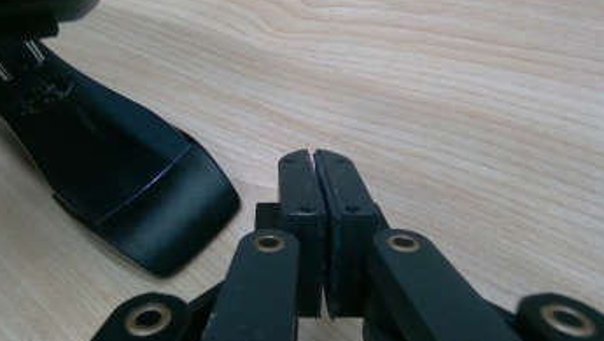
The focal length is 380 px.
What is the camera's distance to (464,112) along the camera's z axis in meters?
0.150

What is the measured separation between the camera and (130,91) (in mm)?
184

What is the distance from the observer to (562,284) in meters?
0.111

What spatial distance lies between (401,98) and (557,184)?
2.43 inches

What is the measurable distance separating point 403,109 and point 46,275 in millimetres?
148

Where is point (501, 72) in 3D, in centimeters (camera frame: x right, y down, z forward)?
(8.1, -4.0, 15.9)

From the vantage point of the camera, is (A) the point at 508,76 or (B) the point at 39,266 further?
(A) the point at 508,76

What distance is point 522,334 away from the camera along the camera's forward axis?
0.187 ft

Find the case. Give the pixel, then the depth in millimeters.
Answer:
(111, 175), 135 millimeters

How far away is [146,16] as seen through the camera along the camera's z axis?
0.729 feet

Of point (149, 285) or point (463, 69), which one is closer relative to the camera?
point (149, 285)

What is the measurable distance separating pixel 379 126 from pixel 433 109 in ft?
0.074

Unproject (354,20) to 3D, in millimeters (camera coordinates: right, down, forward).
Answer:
(27, -77, 193)

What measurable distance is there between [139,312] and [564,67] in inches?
6.89

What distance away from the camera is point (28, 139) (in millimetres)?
150

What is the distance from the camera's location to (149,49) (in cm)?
20.2

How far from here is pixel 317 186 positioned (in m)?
0.087

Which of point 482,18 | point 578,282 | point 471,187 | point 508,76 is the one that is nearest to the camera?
point 578,282
